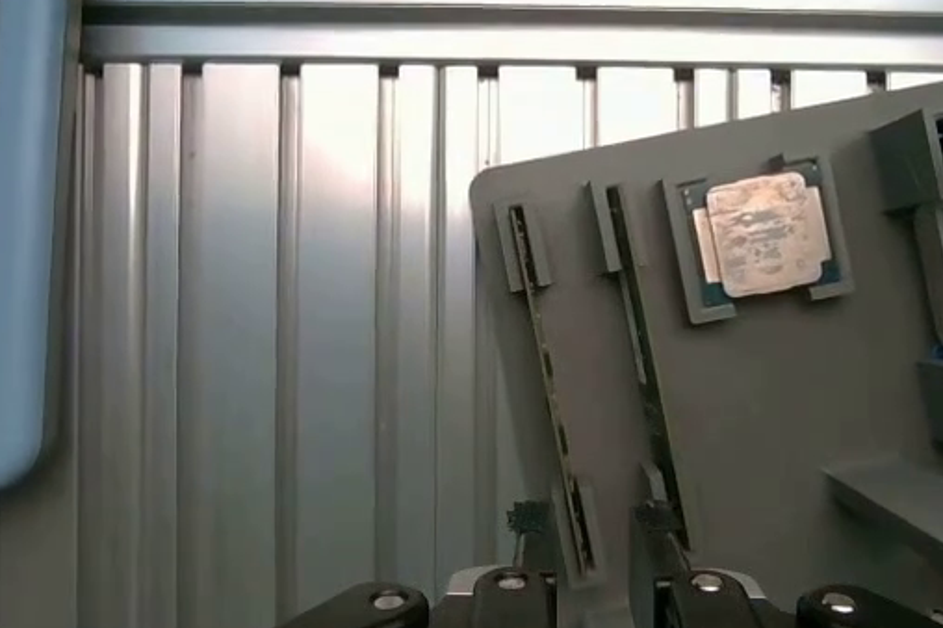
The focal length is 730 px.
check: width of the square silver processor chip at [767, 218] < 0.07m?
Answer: Yes
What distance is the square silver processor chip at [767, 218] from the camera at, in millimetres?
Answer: ~275mm
